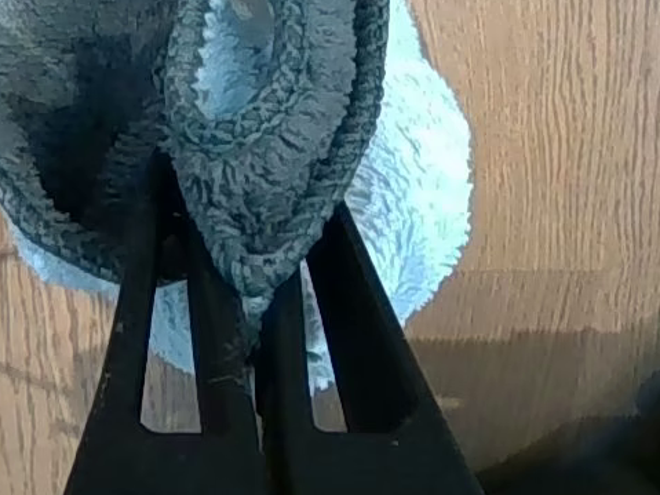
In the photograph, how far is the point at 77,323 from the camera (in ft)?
1.708

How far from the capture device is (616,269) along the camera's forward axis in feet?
1.837

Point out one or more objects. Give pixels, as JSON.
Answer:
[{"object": "cloth", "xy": [128, 11]}]

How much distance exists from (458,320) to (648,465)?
0.174m

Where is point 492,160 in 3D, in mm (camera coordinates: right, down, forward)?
(85, -48, 515)

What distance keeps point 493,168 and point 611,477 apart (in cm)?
18.2

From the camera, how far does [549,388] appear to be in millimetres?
594

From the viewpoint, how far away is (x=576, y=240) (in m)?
0.546

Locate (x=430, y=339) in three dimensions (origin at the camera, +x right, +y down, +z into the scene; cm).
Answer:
(5.7, 5.5, 56.5)

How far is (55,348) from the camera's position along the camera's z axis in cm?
52.6

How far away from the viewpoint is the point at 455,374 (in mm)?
579

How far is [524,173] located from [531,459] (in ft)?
0.663

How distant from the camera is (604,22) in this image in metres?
0.488

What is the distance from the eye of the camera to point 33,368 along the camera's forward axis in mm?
529
